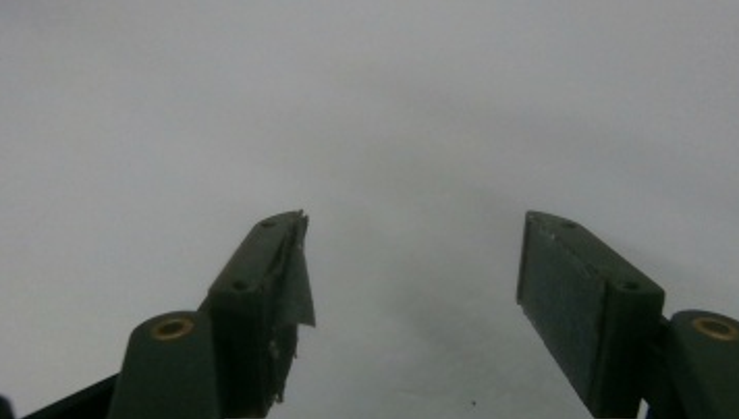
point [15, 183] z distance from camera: 168 mm
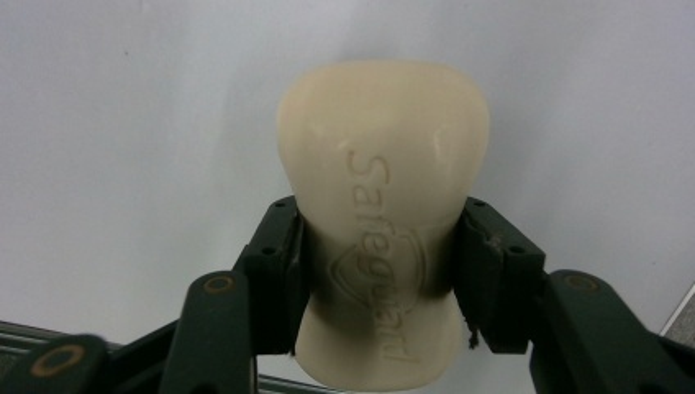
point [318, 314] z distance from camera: 89 mm
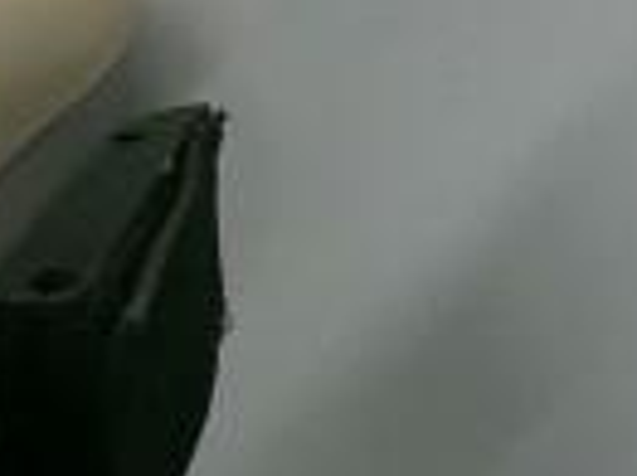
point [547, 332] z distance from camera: 142 mm
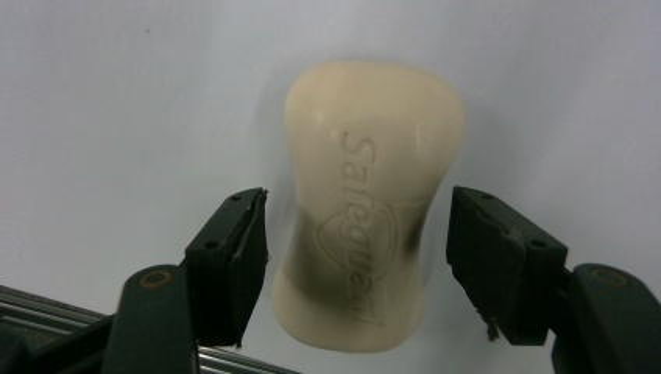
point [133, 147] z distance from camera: 120 mm
